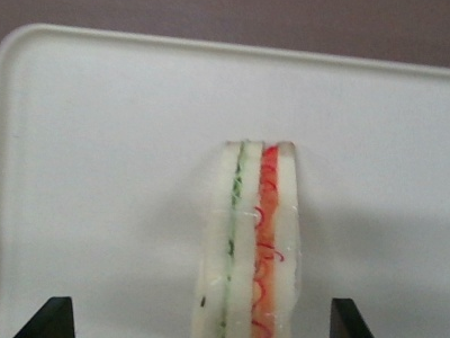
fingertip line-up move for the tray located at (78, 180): left: 9.8 centimetres, then up: 1.8 centimetres
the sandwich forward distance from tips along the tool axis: 6.7 centimetres
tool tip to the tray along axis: 14.5 centimetres
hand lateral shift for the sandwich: right: 1.8 centimetres
